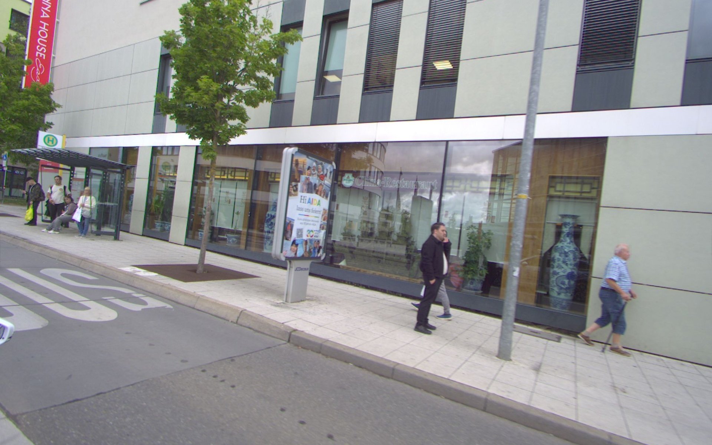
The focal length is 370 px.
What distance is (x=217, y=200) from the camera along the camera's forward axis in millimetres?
12798

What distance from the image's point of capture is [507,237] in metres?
7.75

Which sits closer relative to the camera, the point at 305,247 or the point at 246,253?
the point at 305,247

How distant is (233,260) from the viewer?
1108 centimetres

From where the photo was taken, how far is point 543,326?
7075mm

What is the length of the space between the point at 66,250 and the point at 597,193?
11956 mm

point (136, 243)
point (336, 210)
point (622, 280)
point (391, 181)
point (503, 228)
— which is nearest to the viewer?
point (622, 280)

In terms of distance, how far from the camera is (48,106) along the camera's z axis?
1635 cm

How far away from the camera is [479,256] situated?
26.2 feet

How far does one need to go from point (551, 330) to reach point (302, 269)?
15.9 feet

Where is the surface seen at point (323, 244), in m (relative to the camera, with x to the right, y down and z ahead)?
(-0.64, 0.23, 7.00)

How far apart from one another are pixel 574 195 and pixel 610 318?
230 cm

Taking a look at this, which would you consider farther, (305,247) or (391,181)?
(391,181)

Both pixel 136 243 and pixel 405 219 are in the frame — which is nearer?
pixel 405 219

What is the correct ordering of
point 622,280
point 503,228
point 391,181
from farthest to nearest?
point 391,181 → point 503,228 → point 622,280

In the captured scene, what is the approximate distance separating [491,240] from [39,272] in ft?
29.5

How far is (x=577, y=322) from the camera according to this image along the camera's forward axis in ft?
22.0

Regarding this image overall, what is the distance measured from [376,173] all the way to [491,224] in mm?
3111

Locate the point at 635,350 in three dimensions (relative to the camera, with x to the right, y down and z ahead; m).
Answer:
(4.71, 1.93, 6.20)

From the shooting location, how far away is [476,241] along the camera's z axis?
7.83 m

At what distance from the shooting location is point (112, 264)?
25.6 ft

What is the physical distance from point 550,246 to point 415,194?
3.19 metres

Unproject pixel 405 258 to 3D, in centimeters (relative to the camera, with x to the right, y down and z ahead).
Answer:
(115, 61, 882)
